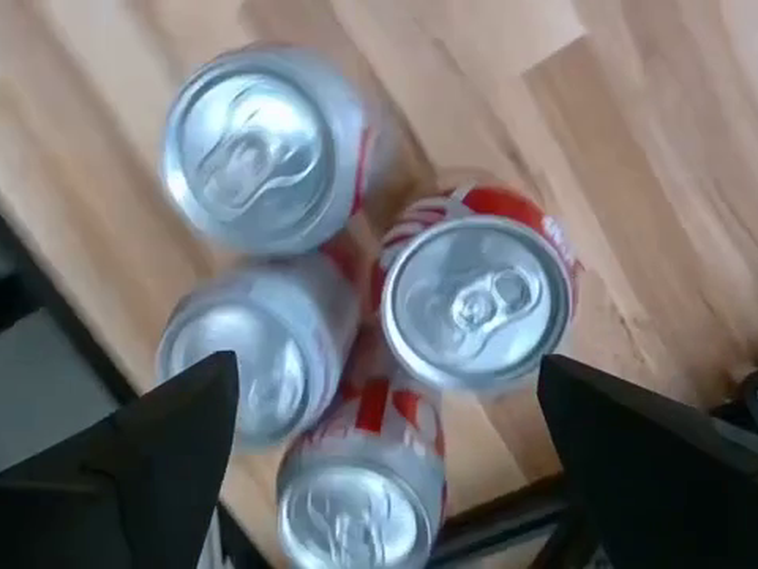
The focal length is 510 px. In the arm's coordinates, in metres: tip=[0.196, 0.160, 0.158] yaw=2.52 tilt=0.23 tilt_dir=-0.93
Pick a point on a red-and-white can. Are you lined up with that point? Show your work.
Red-and-white can: pixel (479, 301)
Going straight down, the gripper lands at: (422, 298)
Offset right in the picture ≈ 0.016 m
Offset up in the picture ≈ -0.001 m
Picture right, in the arm's axes = (cos(yaw), sin(yaw)) = (cos(2.52), sin(2.52)) = (-0.813, 0.582)
Picture up, in the arm's axes = (-sin(yaw), cos(yaw)) = (-0.582, -0.813)
Move = offset right × picture right + offset up × picture up = 0.016 × (-0.813, 0.582) + (-0.001) × (-0.582, -0.813) = (-0.012, 0.010) m
New position = tip + move = (0.196, 0.160) + (-0.012, 0.010) = (0.184, 0.170) m
Length of the move = √((-0.012)² + 0.010²) = 0.016 m
Lined up (within 0.02 m)? 0.016 < 0.02, so yes
